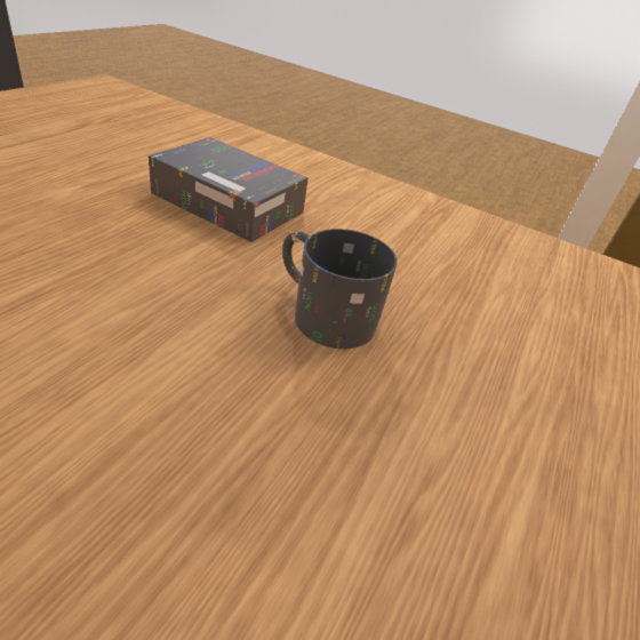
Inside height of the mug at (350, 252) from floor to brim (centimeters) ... 7.3
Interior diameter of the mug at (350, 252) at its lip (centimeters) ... 8.0
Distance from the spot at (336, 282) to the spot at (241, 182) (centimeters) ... 23.8
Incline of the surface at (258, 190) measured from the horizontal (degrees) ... 0
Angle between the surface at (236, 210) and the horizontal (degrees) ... 90
